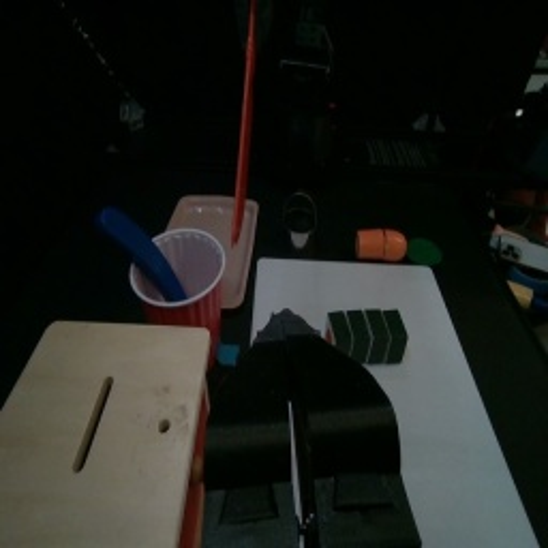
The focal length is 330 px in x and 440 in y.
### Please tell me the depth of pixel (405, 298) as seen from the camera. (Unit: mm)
About 495 mm.

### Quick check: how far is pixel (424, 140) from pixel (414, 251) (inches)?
About 14.5 in.

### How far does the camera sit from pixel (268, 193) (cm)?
About 66.5 cm.

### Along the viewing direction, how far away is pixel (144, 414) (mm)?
About 244 mm.

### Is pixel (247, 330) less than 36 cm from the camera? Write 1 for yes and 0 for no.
0

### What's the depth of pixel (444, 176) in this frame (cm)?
About 71.0 cm.

